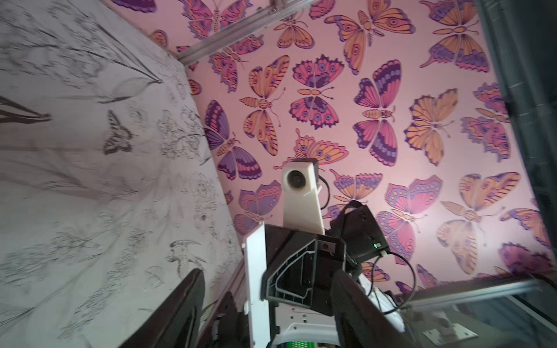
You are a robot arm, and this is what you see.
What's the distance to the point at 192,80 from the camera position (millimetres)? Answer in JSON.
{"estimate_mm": 743}
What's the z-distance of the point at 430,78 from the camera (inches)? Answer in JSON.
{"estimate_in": 23.9}
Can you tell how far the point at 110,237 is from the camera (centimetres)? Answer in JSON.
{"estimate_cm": 30.6}
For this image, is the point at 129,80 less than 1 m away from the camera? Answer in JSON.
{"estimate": true}
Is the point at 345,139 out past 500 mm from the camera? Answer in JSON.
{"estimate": true}
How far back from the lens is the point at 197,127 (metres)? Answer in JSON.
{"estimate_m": 0.699}
